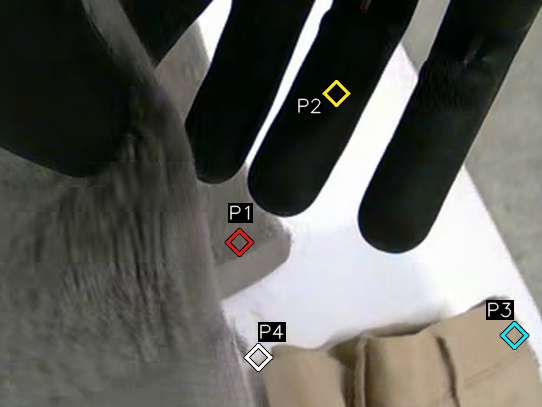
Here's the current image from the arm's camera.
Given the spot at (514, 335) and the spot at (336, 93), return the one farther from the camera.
the spot at (514, 335)
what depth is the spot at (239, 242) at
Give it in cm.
~35 cm
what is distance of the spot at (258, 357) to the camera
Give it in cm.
~33 cm
